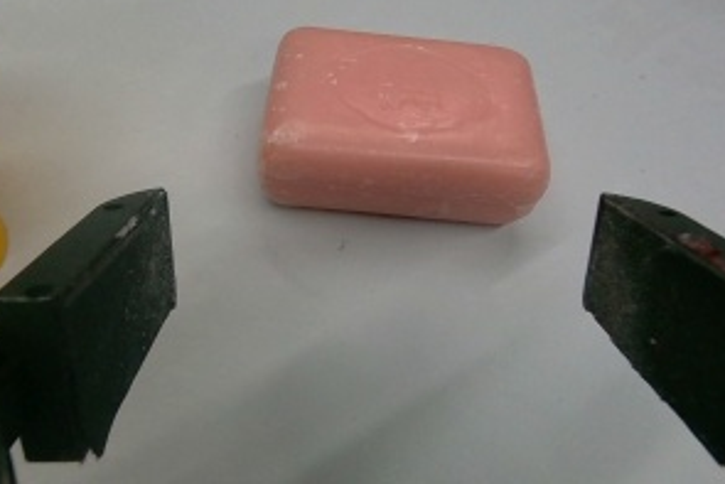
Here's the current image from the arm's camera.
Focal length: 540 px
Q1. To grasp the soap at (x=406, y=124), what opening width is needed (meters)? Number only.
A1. 0.073

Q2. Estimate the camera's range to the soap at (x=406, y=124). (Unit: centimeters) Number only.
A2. 13.8

